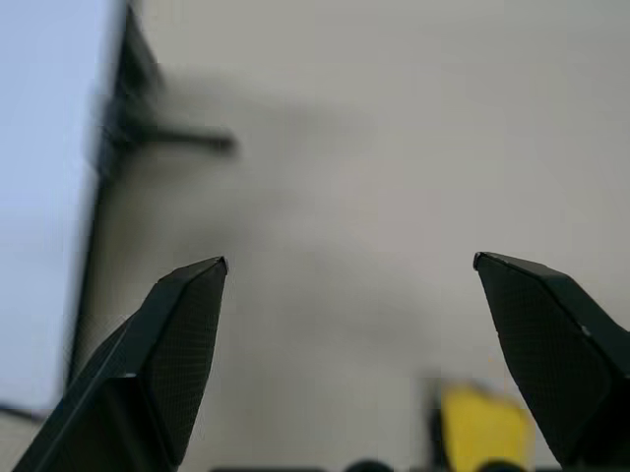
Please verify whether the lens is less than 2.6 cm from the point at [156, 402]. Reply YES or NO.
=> NO
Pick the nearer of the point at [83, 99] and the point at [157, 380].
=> point at [157, 380]
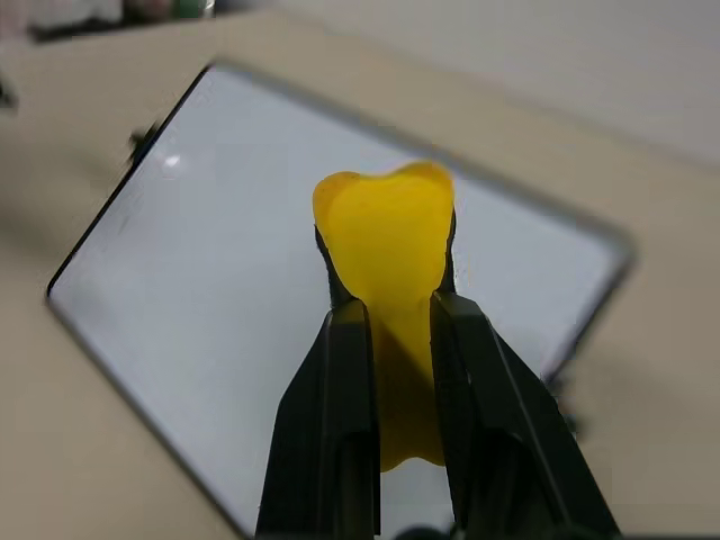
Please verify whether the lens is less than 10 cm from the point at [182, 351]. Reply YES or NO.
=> NO
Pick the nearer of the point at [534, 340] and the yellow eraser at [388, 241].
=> yellow eraser at [388, 241]
